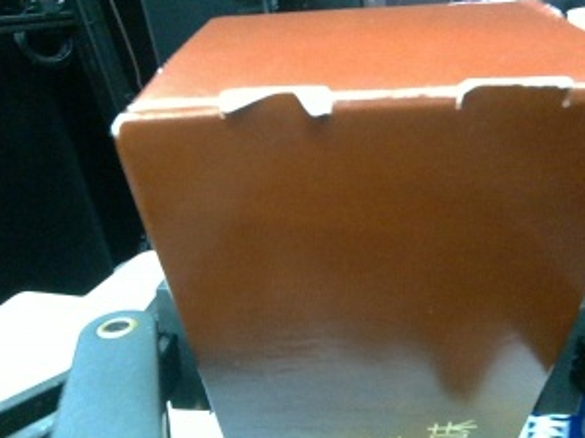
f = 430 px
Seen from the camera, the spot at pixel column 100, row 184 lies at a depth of 61.7 in.
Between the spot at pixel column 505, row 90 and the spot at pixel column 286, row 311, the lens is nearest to the spot at pixel column 505, row 90.
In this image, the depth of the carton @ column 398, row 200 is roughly 2.0 in.
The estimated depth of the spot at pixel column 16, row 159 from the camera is 52.4 in.
